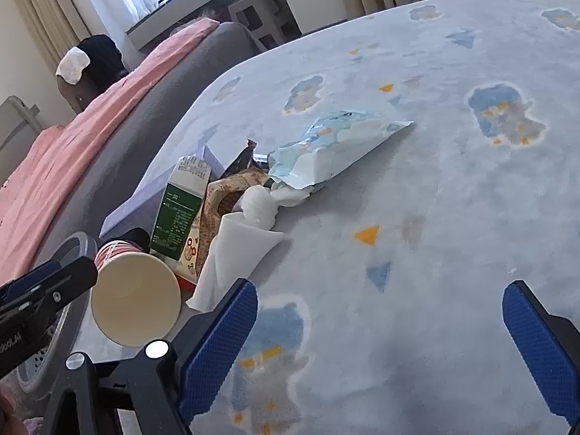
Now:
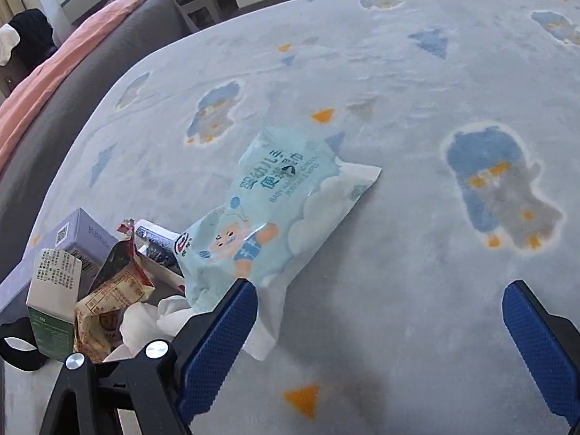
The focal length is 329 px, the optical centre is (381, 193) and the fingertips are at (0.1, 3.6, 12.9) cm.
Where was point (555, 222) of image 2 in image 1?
[540, 130]
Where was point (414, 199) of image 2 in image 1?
[445, 123]
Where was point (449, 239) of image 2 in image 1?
[467, 141]
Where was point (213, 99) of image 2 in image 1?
[302, 87]
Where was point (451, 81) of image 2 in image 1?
[473, 61]
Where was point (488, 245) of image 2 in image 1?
[493, 143]
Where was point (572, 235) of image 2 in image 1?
[552, 137]
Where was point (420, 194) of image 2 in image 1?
[449, 121]
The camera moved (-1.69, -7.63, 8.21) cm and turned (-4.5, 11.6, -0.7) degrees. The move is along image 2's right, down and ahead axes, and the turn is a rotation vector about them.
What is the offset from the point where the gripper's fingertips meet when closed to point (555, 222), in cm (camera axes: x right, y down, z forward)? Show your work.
In image 1: (540, 130)
Lens distortion: too large to triangulate
Estimated depth ≈ 14.7 cm
Right of the camera ≈ 8.7 cm
Down from the camera ≈ 1.5 cm
From the fingertips = (right, down, depth) - fingertips = (8.7, 1.5, 14.7) - (0.1, 3.6, 12.9) = (8.6, -2.1, 1.8) cm
Is that point where the fingertips would close? no
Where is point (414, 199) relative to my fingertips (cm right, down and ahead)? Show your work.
In image 1: (445, 123)
Lens distortion: small
With the camera's turn undone = (445, 123) rotated by (4.5, -11.6, 0.7) degrees = (379, 97)
Disparity in y = 97 - 199 = -102 px
Pixels from centre = 97 - 193 = -96 px
Depth = (focal length * move down - pixels from centre * move ahead) / disparity = (329 * (-7.63) - (-96) * 8.21) / (-102) = (-2510.27 - (-788.16)) / (-102) = -1722.11 / (-102) = 16.9 cm
Right of the camera = (x - centre x) * depth / focal length = (414 - 381) * 16.9 / 329 = 1.7 cm
Down from the camera = (y - centre y) * depth / focal length = (199 - 193) * 16.9 / 329 = 0.3 cm
From the fingertips = (right, down, depth) - fingertips = (1.7, 0.3, 16.9) - (0.1, 3.6, 12.9) = (1.6, -3.3, 4.0) cm
Is that point where the fingertips would close? no
